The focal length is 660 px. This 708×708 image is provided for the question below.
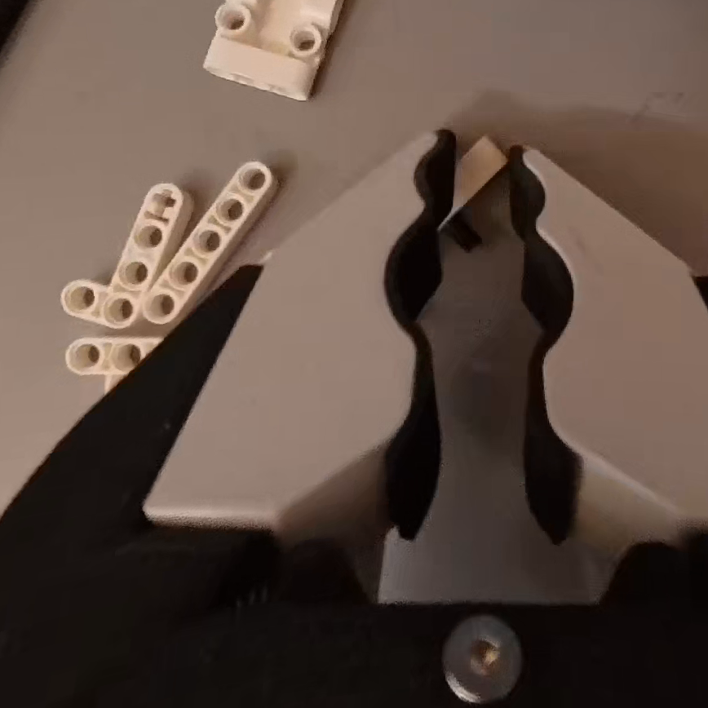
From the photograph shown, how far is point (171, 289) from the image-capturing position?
0.487ft

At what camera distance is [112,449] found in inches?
3.19

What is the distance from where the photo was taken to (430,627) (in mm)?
58

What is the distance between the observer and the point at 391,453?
0.07 meters

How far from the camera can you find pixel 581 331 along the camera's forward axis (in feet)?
0.27

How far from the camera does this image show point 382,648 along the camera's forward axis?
0.06 m

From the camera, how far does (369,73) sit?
0.15 meters

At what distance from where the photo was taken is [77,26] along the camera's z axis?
153 millimetres
